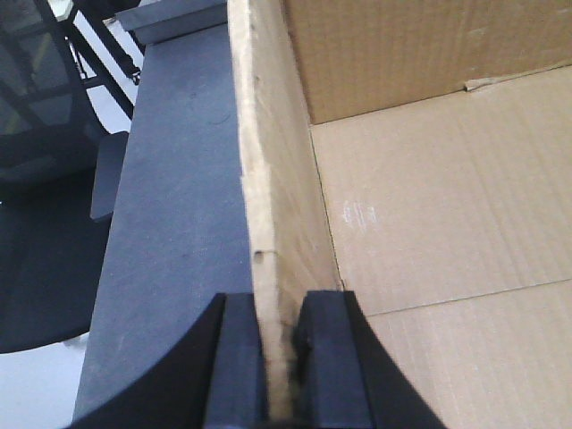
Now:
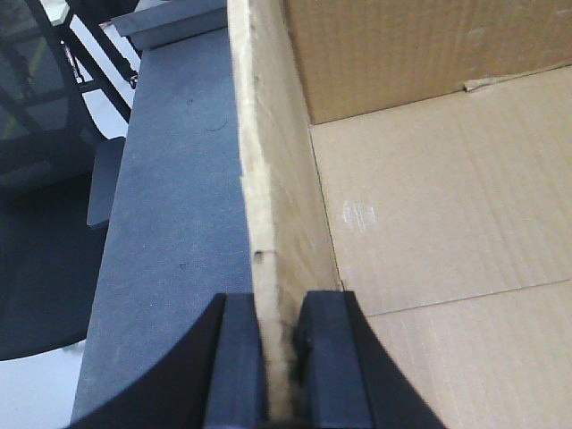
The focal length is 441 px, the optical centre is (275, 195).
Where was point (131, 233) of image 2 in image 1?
[135, 224]
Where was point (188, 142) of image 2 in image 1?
[191, 135]
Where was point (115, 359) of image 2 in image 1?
[119, 347]
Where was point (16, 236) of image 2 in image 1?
[19, 230]
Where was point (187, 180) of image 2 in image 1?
[190, 172]
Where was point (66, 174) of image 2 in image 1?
[69, 169]
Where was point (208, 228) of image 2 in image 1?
[211, 219]
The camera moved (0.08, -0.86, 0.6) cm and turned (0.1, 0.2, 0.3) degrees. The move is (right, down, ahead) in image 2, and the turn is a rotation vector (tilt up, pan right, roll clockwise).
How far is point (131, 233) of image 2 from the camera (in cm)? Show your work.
Match in image 1: (135, 224)
Lens distortion: small
Corrected for the turn = (135, 224) rotated by (-0.1, -0.2, -0.3) degrees = (133, 226)
Parallax in y = 226 - 233 = -7 px, too small to triangulate
Depth by eye ≈ 58.0 cm
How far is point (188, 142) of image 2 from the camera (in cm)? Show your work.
Match in image 1: (191, 135)
Lens distortion: small
Corrected for the turn = (191, 135) rotated by (-0.1, -0.2, -0.3) degrees = (189, 136)
Parallax in y = 136 - 142 = -6 px, too small to triangulate
Depth by eye ≈ 66.4 cm
